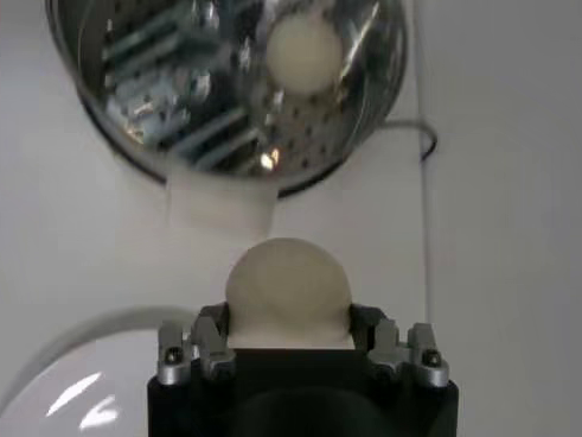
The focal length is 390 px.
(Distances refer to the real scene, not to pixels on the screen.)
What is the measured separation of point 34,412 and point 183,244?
0.775 ft

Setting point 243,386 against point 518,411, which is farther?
point 518,411

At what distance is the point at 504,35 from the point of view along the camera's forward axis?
709 millimetres

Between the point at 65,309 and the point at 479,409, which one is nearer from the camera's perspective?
the point at 65,309

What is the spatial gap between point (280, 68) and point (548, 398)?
0.582 m

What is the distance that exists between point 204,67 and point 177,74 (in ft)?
0.095

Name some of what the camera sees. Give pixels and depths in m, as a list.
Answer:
- steamer [172, 96]: 0.382 m
- held baozi [287, 291]: 0.220 m

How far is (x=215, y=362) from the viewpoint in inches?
5.73

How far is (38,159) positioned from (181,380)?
0.438 meters

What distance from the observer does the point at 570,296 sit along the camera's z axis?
2.032 ft

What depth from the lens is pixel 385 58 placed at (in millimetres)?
364

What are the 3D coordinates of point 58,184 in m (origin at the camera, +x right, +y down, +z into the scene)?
(-0.285, -0.041, 0.459)

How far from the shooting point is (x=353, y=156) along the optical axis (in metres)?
0.577

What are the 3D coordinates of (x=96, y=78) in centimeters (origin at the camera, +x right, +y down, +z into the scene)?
(-18.6, -13.3, 36.0)

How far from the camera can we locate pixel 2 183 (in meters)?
0.443

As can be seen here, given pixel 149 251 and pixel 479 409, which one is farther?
pixel 479 409

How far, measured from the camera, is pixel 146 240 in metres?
0.470

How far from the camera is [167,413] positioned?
129 millimetres
